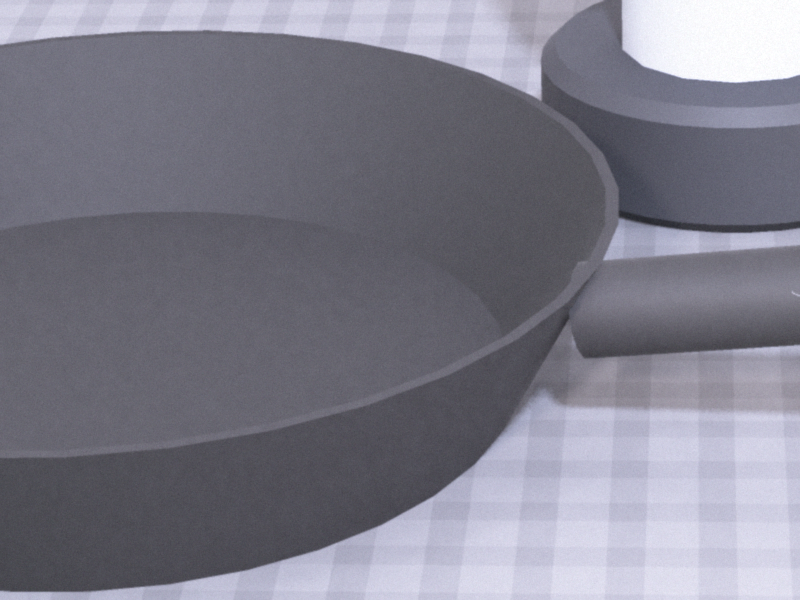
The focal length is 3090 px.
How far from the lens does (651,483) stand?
0.68m

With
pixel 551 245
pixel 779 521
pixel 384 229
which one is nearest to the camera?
pixel 779 521

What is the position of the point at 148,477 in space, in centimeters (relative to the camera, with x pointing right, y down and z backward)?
(-5.0, 3.6, -61.7)

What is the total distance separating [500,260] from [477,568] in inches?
4.97

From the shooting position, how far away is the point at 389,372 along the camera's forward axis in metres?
0.73

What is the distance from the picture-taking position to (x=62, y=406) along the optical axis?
71.8cm

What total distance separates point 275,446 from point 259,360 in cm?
11.7

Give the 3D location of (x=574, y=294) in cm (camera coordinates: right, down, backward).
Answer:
(3.8, -0.1, -66.6)

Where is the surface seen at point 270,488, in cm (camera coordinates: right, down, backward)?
(-2.7, 3.9, -63.2)

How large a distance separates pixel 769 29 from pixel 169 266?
16.6 centimetres

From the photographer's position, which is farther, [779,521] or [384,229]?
[384,229]

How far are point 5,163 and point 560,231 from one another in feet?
0.54

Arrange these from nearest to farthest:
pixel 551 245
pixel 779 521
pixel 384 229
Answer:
pixel 779 521
pixel 551 245
pixel 384 229

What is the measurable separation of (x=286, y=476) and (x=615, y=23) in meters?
0.25

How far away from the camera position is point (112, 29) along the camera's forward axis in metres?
0.96

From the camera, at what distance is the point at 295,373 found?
72.8 cm

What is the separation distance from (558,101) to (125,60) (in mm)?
116

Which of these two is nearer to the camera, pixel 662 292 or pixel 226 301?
pixel 662 292

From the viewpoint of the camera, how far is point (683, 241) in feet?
2.61

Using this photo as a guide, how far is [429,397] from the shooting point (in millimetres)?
636

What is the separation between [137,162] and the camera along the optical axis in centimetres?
81.9

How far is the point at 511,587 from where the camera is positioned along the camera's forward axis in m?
0.64

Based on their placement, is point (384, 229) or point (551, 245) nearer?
point (551, 245)
